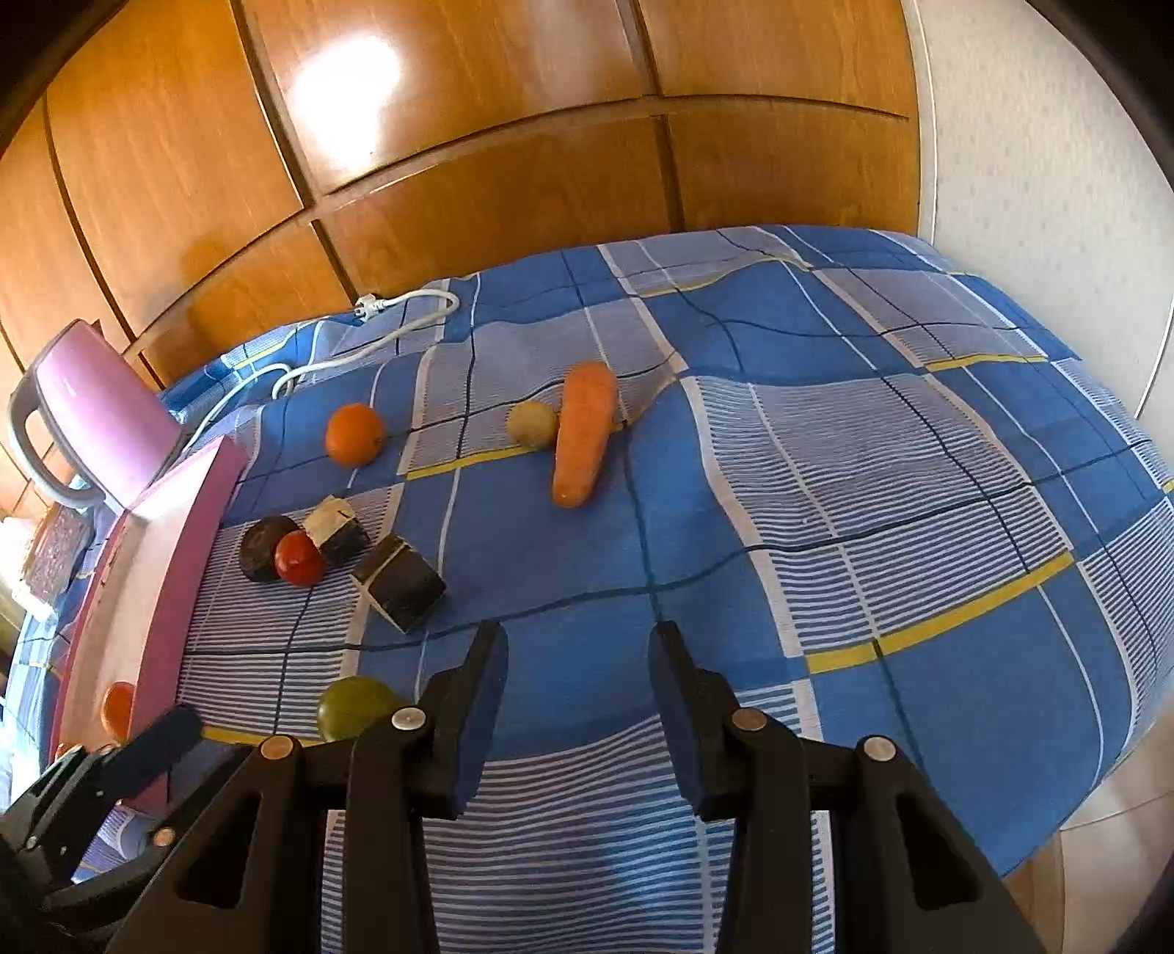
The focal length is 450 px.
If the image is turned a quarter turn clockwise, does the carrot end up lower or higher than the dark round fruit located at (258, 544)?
lower

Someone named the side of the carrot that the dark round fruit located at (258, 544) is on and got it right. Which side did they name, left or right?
left

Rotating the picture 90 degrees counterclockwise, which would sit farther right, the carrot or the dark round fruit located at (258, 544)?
the dark round fruit

